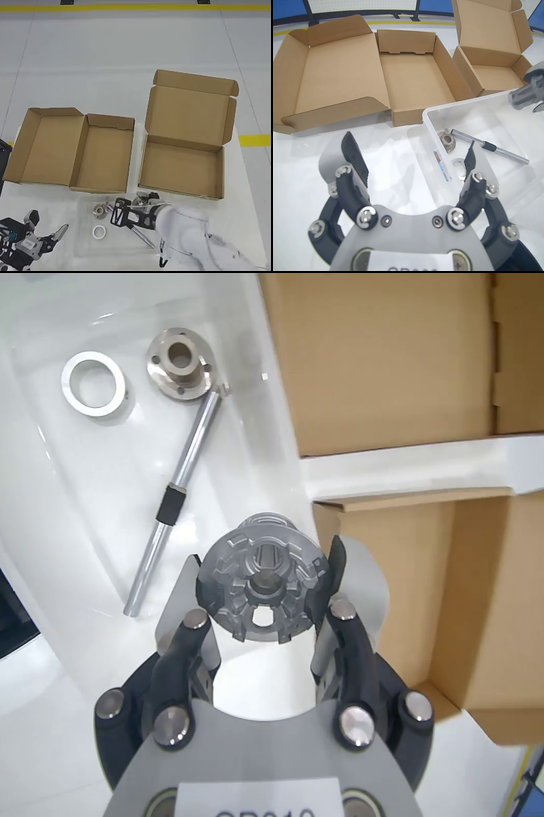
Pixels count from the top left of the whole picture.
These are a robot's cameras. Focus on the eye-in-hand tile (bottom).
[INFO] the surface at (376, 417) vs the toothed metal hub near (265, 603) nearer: The toothed metal hub near (265, 603).
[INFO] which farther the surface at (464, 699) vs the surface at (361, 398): The surface at (464, 699).
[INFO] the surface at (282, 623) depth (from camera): 0.113 m.
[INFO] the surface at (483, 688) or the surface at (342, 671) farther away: The surface at (483, 688).
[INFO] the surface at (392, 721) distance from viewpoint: 0.070 m.
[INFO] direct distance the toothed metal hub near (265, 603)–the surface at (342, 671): 0.046 m.
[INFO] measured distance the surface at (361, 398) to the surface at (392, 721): 0.284 m.
